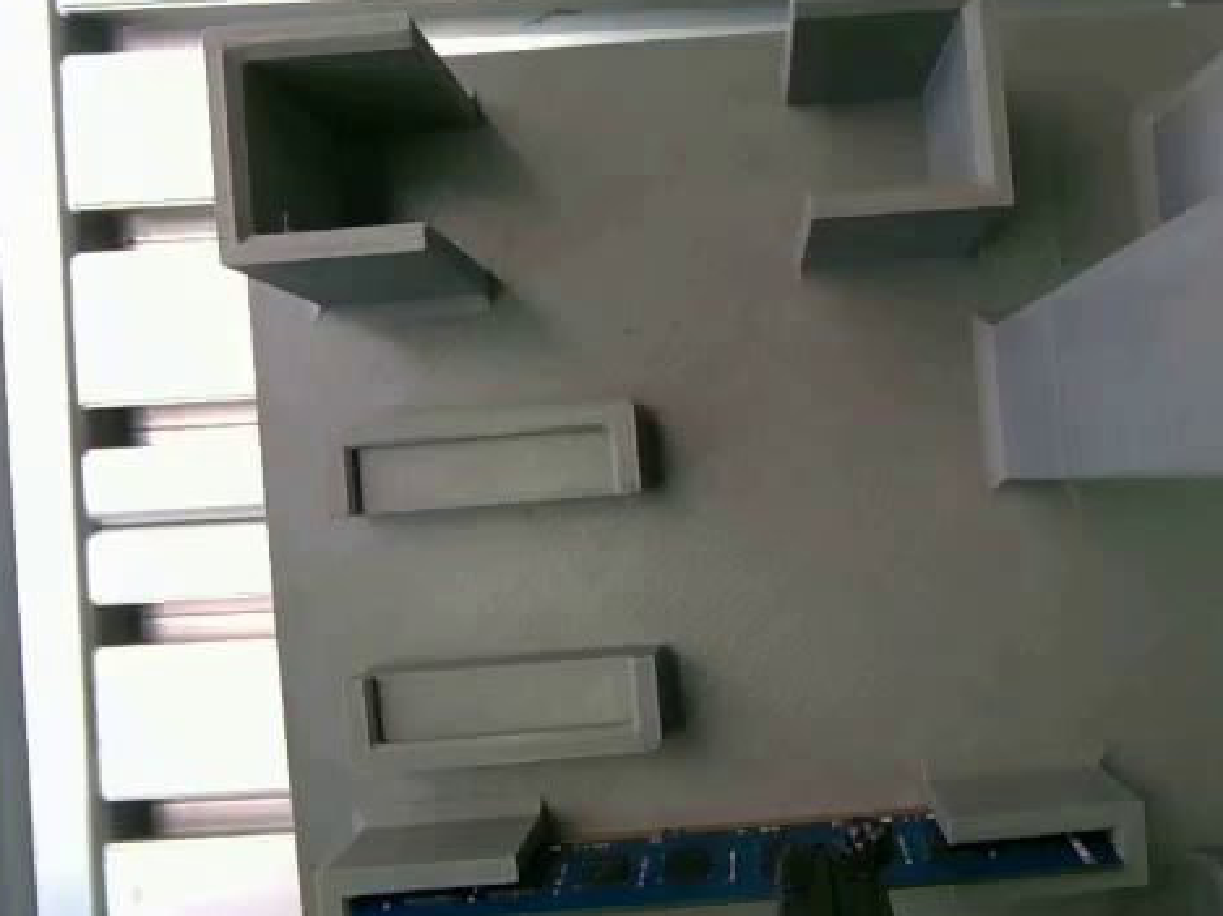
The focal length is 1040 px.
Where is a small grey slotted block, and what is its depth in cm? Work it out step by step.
Location: (314, 100)
Edges: (340, 21), (359, 303)
Size in the image = √((359 − 340)² + (303 − 21)²) = 283 px
Real size ≈ 4.8 cm
Depth = focal length × real size ÷ size in the image = 1040 × 4.8 ÷ 283 = 17.6 cm
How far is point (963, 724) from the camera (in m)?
0.20
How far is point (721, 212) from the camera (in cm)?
20.1
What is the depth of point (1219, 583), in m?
0.20
